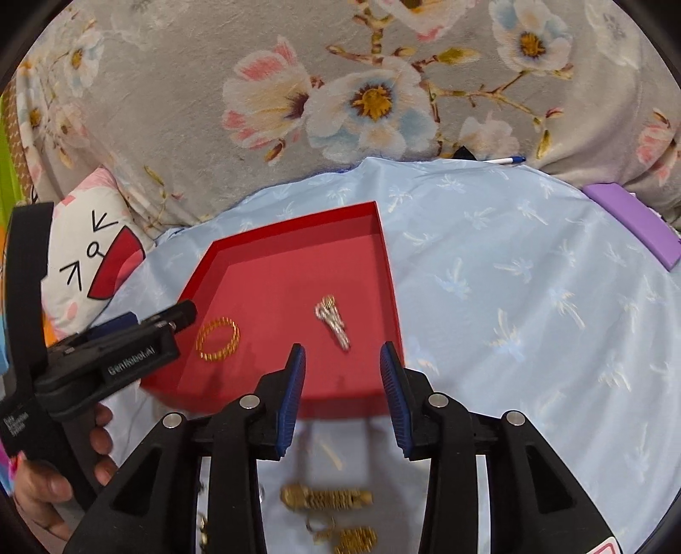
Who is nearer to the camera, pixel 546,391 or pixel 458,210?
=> pixel 546,391
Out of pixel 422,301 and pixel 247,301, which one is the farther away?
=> pixel 247,301
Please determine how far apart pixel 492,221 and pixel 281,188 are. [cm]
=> 38.4
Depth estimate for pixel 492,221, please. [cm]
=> 29.0
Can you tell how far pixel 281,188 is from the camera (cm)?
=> 48.7
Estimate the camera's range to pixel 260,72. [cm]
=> 30.1
